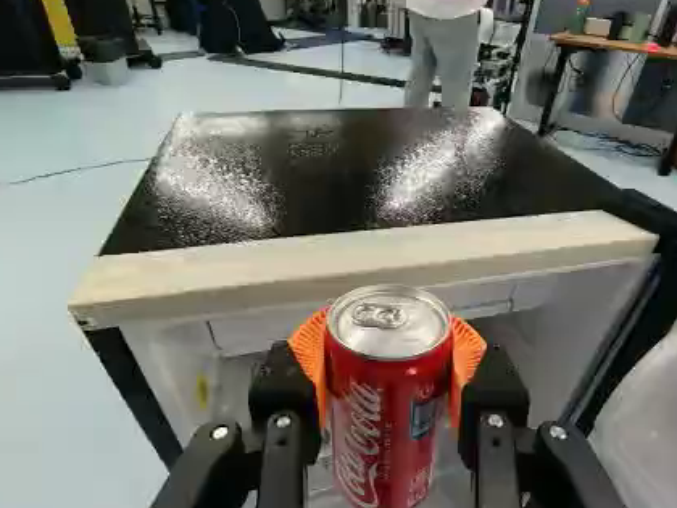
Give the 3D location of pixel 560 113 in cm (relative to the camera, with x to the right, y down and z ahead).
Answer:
(189.2, -119.8, 305.4)

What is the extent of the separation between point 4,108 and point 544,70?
420.8 cm

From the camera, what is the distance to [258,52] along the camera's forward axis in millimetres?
5386

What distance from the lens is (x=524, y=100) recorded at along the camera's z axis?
10.079ft

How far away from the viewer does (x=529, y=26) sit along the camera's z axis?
275.6 centimetres

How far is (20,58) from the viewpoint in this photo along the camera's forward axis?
3613mm

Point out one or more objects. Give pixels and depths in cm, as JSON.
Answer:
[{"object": "red drink can", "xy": [390, 408], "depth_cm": 14.8}, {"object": "small fridge", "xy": [377, 255], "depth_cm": 28.1}]

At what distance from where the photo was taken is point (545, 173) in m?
0.395

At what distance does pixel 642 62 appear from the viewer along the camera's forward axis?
249.5cm

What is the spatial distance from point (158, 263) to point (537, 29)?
3.429 m

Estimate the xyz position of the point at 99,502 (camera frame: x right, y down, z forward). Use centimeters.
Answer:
(-51.0, 53.7, 88.0)

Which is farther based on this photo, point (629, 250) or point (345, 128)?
point (345, 128)

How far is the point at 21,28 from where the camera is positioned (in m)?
3.443

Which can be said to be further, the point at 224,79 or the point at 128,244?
the point at 224,79

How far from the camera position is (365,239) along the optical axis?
29.7cm

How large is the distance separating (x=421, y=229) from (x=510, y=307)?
22.5 centimetres

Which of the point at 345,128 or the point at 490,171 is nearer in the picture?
the point at 490,171
